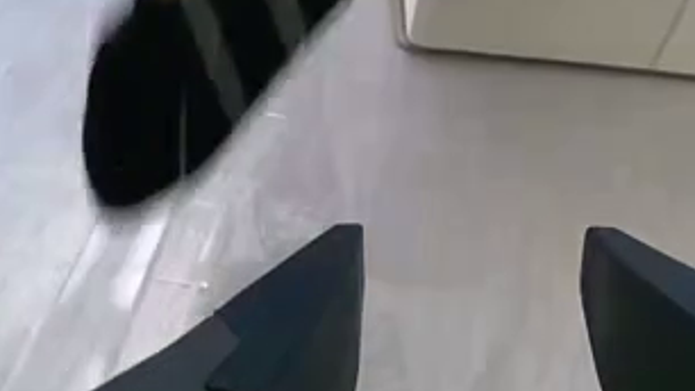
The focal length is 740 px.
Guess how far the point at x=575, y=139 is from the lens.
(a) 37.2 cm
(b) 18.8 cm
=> (a)
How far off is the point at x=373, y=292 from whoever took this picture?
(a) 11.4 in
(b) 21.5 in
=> (a)
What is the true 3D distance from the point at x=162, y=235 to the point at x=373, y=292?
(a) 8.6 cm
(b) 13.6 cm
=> (a)
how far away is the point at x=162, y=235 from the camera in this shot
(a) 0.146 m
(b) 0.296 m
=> (b)
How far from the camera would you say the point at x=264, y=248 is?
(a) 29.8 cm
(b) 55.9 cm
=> (a)
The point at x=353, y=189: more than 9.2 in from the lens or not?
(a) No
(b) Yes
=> (b)
